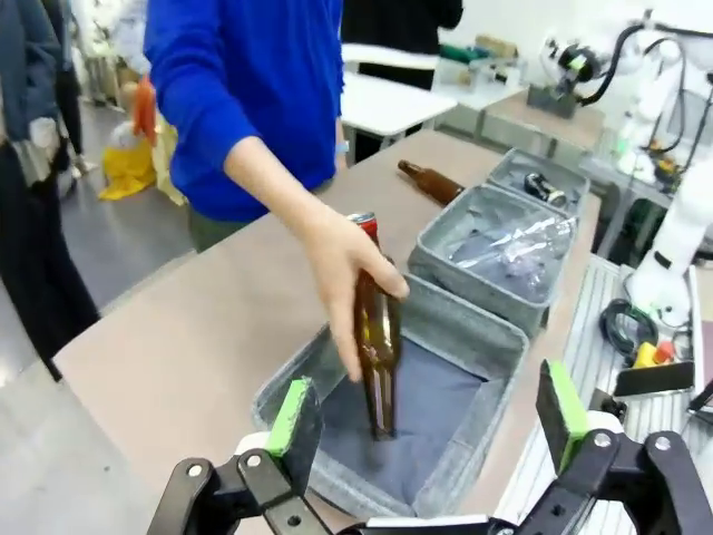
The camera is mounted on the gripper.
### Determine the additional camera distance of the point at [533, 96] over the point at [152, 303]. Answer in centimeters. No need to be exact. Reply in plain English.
The front-to-back separation from the point at [152, 303] back to the point at [533, 96] is 151 cm.

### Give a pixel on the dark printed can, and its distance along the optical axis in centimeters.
[549, 190], 91 cm

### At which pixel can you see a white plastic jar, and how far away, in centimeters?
I don't see a white plastic jar.

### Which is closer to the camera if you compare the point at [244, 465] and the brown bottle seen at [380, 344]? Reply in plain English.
Comparing how far the point at [244, 465] and the brown bottle seen at [380, 344] are from the camera, the nearer is the point at [244, 465].

